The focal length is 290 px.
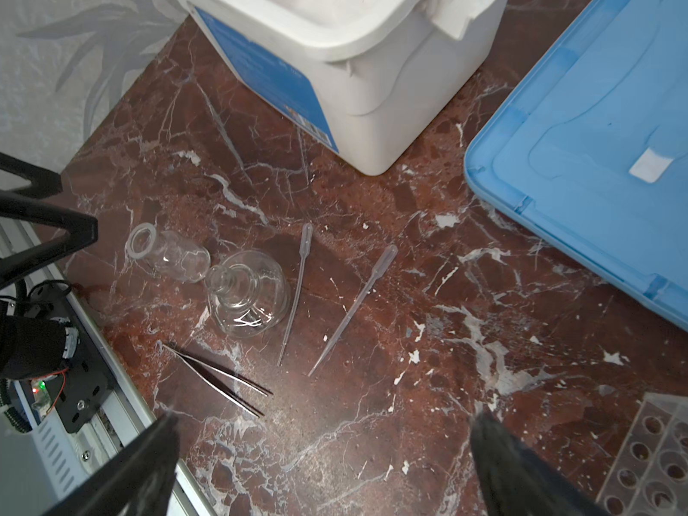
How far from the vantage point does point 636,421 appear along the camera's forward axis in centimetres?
21.9

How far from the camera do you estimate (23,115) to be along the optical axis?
42.7cm

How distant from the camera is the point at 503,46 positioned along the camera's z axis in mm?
331

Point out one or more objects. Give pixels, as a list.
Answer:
- rack [678, 460]

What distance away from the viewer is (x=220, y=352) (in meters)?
0.302

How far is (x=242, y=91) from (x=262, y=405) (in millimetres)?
383

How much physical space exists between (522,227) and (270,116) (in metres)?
0.315

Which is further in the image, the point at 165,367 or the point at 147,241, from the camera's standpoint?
the point at 165,367

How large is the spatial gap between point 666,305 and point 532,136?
16.2 centimetres

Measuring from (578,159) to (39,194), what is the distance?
0.443 metres

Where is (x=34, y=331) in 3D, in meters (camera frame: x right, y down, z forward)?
(-0.339, 0.075, 0.291)

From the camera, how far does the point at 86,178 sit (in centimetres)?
43.0

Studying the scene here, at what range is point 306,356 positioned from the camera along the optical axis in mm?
282

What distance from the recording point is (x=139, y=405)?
303 millimetres

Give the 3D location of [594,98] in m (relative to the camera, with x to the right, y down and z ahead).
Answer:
(0.228, -0.137, 0.287)

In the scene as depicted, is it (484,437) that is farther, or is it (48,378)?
(48,378)

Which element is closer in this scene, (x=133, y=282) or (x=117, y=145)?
(x=133, y=282)

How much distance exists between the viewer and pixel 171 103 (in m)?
0.432
